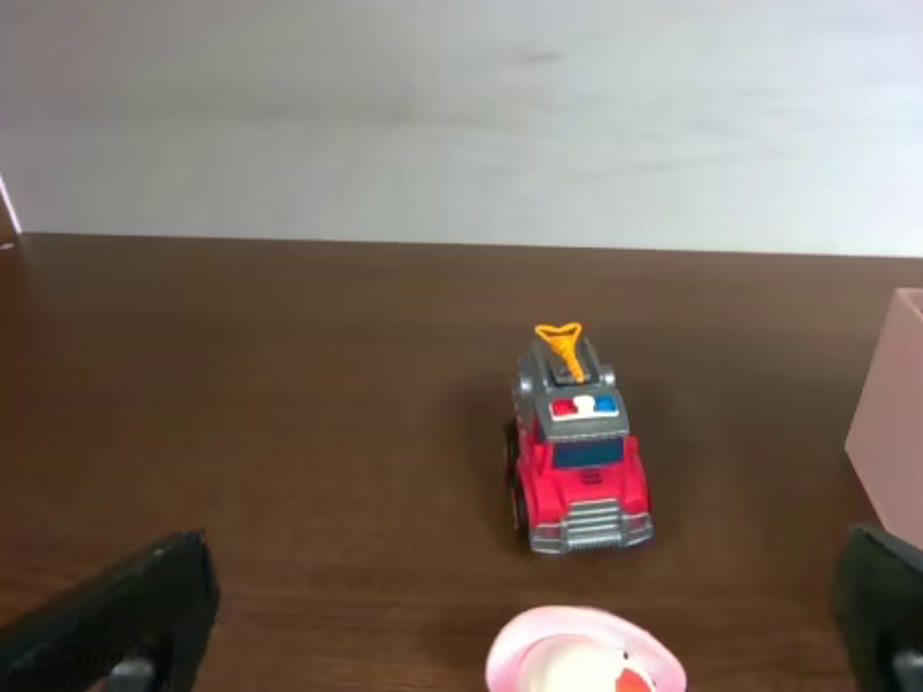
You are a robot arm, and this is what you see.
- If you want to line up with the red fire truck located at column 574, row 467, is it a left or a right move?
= right
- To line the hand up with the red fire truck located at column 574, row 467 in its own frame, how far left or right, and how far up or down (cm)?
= 2.1 right, then 11.4 down
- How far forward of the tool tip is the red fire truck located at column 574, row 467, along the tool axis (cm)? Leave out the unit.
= 16.9
